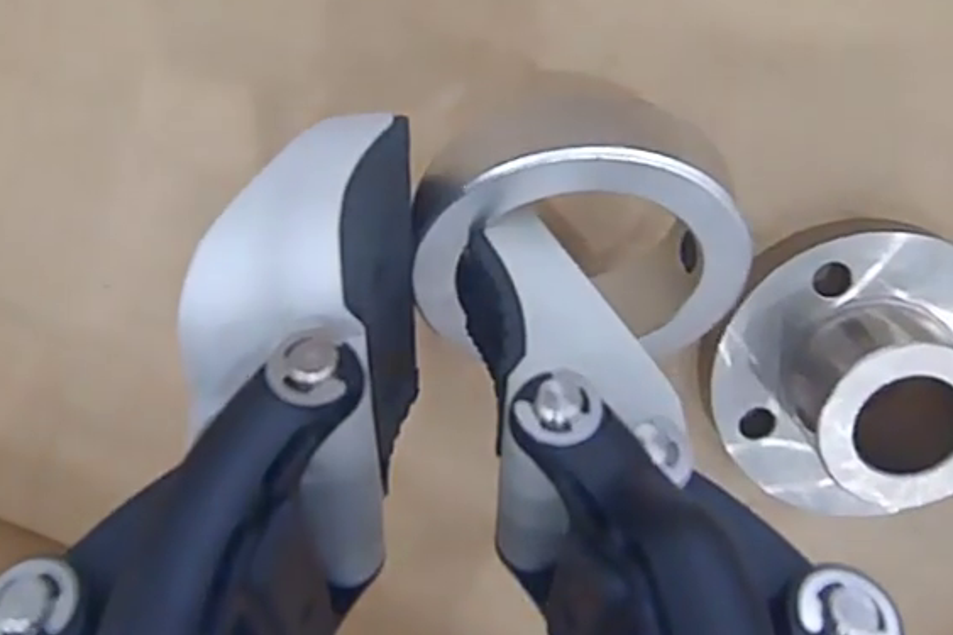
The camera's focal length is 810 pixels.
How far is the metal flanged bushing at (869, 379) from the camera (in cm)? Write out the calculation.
Real size ≈ 4.8 cm
Edge pixels: (869, 231), (869, 513)
Size in the image = 513 - 231 = 282 px
Depth = focal length * real size / size in the image = 810 * 4.8 / 282 = 13.8 cm
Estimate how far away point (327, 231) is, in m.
0.107
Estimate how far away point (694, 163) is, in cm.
12.0
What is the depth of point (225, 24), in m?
0.146
